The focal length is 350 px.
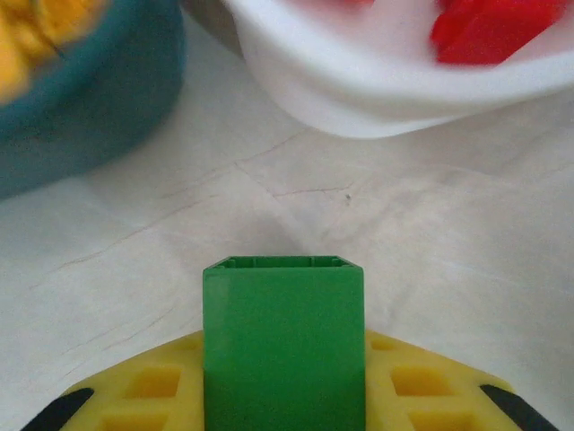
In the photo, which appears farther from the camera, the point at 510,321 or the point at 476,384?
the point at 510,321

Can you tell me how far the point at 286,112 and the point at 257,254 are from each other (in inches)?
2.03

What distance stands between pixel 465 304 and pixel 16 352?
156 mm

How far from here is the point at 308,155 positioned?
4.94 inches

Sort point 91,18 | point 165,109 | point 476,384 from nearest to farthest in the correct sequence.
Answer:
point 476,384, point 91,18, point 165,109

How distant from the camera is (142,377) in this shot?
6.7 centimetres

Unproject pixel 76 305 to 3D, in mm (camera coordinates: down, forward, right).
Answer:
(31, 120, -71)

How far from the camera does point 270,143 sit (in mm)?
125

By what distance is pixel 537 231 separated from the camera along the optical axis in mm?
125

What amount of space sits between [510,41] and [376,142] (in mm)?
50

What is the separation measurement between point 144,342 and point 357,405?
0.09 metres

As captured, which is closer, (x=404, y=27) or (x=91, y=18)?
(x=91, y=18)

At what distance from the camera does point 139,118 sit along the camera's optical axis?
114 mm

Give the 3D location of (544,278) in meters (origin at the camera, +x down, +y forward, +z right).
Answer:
(0.022, 0.124, 0.094)

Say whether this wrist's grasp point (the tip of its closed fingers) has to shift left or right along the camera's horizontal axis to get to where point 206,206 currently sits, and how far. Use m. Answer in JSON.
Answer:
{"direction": "left", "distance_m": 0.027}

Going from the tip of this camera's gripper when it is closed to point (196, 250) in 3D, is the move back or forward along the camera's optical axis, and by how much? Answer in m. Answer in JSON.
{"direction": "forward", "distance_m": 0.030}

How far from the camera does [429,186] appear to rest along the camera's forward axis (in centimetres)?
12.6

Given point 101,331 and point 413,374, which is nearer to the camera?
point 413,374

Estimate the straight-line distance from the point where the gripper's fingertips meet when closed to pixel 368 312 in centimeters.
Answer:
4.2

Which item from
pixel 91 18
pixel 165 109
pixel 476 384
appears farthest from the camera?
pixel 165 109

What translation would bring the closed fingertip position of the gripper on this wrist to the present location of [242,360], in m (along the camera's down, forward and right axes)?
(-0.008, -0.025, -0.008)

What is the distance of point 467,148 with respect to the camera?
0.13 meters

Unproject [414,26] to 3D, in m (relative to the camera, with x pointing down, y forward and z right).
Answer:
(-0.068, 0.126, 0.048)

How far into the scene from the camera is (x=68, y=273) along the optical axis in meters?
0.12

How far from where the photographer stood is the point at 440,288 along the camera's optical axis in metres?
0.12

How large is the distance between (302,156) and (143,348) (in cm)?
8.6

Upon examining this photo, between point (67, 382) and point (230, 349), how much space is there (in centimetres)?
8.7
